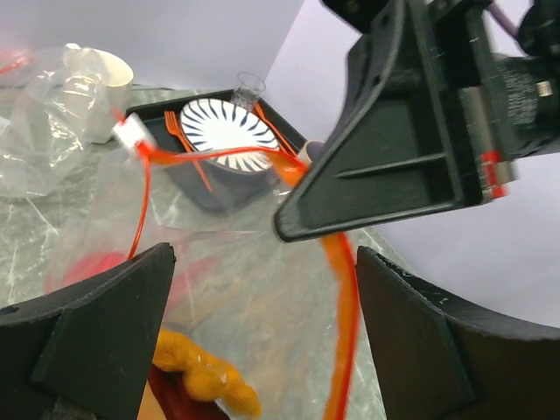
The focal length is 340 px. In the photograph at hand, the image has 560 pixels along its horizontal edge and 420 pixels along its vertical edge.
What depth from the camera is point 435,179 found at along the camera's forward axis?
0.503ft

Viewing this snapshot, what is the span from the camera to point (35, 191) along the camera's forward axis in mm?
422

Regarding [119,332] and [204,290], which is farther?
[204,290]

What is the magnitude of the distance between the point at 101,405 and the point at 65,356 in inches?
0.99

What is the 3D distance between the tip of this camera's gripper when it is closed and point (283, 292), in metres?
0.36

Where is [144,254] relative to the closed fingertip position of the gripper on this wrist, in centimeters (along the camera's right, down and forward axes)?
(-4.4, -0.2, -2.1)

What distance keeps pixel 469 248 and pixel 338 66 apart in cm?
45.1

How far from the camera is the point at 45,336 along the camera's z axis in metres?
0.07

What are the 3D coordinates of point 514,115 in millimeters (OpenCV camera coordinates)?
(111, -46, 160)

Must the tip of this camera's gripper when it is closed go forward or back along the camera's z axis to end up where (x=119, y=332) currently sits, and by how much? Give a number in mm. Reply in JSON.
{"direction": "back", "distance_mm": 51}

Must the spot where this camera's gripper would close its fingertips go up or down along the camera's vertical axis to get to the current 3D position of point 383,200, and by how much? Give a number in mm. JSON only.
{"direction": "up", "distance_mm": 23}

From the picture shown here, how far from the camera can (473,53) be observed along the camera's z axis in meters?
0.14

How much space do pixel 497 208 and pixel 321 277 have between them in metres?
0.34

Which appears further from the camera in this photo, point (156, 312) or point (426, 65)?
point (426, 65)

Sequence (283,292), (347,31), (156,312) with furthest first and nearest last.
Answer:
(347,31), (283,292), (156,312)

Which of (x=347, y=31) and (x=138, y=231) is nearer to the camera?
(x=138, y=231)

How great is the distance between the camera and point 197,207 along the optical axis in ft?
1.72

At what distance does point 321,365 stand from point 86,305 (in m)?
0.43

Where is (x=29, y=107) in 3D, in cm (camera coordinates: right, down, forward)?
(-29.9, -12.6, 40.6)

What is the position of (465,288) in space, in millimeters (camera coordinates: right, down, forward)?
(368, 150, 672)

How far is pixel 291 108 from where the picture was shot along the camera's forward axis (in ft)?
2.71

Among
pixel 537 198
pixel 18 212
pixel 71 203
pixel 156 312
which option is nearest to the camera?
pixel 156 312

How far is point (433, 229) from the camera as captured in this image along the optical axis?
679 mm

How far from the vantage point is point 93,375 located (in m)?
0.09

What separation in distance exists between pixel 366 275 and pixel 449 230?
0.61 metres

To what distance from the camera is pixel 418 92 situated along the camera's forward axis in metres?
0.15

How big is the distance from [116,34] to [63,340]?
620mm
